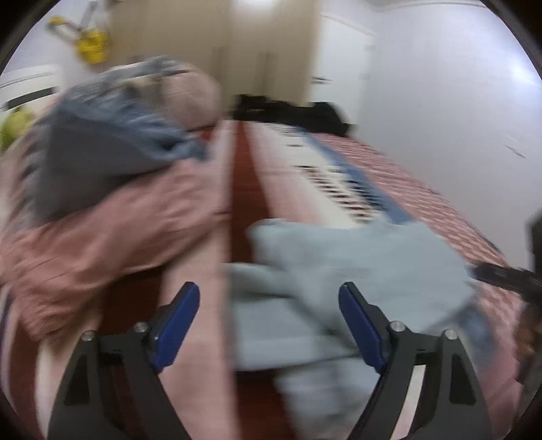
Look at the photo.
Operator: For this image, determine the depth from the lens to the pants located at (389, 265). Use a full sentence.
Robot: The scene depth at the pants located at (389, 265) is 22.0 centimeters.
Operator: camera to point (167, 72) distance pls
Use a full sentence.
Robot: Along the camera's viewing axis, point (167, 72) is 56.3 centimeters out.
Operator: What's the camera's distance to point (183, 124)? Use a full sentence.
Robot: Point (183, 124) has a depth from the camera of 63.0 centimeters.
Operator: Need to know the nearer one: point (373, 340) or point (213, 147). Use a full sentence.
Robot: Looking at point (373, 340) and point (213, 147), the camera sits closer to point (373, 340).
